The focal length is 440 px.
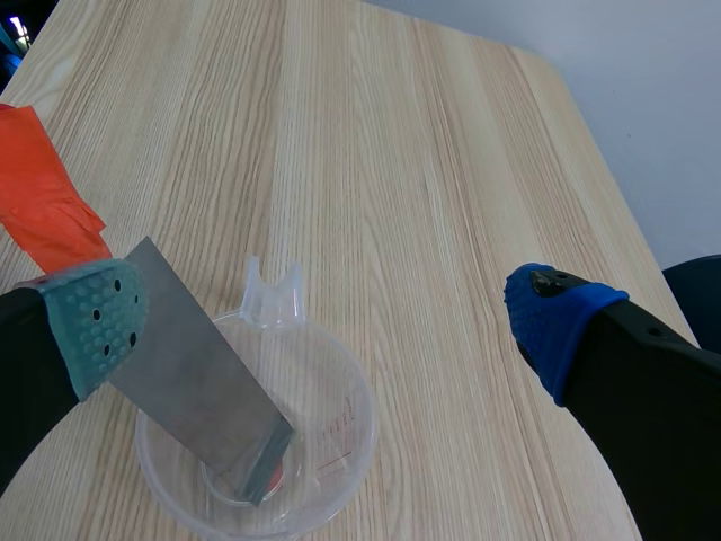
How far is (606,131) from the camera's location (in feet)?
2.145

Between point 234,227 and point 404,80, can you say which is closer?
point 234,227

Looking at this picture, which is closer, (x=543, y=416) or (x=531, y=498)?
(x=531, y=498)

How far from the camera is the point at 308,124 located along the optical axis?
40.9 cm

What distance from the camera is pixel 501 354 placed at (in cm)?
33.3

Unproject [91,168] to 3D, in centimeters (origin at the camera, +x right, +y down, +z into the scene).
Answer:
(-19.7, -7.1, 31.3)

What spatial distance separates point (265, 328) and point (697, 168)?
69.1cm

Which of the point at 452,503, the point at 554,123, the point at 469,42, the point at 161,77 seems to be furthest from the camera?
the point at 469,42

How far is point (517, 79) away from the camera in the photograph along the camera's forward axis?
1.905 ft

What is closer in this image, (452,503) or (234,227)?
(452,503)

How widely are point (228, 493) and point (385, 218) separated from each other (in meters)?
0.233

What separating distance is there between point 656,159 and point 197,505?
721 millimetres

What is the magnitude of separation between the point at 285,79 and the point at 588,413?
16.87 inches

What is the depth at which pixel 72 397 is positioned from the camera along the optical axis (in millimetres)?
88

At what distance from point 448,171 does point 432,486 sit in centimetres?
28.5

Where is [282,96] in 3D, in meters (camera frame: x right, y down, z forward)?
(-0.081, -0.164, 0.419)

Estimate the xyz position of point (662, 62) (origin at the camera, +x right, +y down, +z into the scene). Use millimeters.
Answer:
(388, -270, 570)

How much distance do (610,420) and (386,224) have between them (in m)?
0.298

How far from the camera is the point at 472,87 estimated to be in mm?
535

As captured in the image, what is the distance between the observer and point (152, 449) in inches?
6.51

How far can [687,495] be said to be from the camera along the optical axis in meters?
0.064

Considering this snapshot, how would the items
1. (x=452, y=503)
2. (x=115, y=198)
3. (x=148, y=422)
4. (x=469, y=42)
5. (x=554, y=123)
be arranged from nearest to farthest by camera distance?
(x=148, y=422)
(x=452, y=503)
(x=115, y=198)
(x=554, y=123)
(x=469, y=42)

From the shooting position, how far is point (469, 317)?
34.3cm
